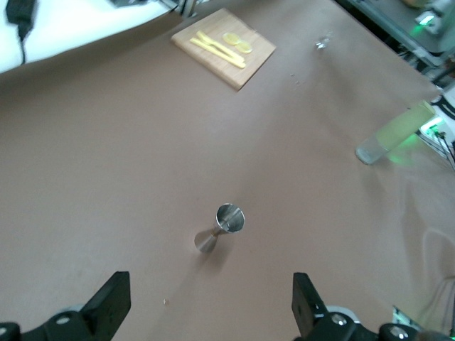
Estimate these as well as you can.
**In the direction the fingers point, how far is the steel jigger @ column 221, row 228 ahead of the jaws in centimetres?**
Around 24.3 cm.

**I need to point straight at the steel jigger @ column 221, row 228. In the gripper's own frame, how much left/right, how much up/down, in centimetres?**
0.3 cm to the left, 4.1 cm down.

